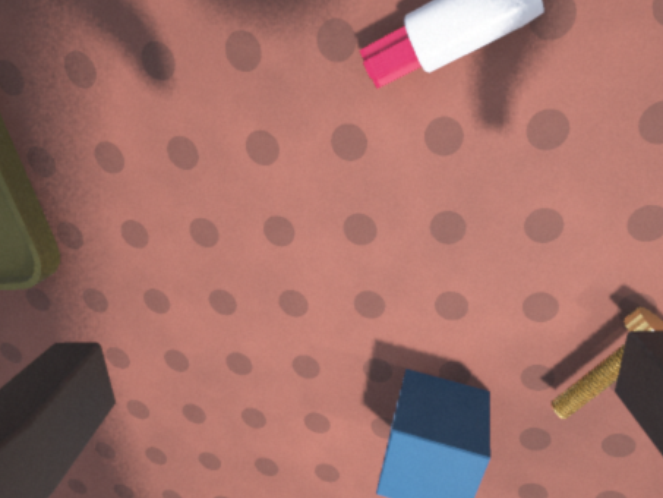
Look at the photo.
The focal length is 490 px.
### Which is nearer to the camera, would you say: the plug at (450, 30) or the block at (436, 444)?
the plug

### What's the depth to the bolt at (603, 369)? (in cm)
roughly 16.0 cm

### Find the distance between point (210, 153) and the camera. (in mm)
roughly 180 mm

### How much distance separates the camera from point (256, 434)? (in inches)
roughly 9.3 in

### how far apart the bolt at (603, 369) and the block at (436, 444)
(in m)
roughly 0.062 m

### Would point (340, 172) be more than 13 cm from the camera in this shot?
yes

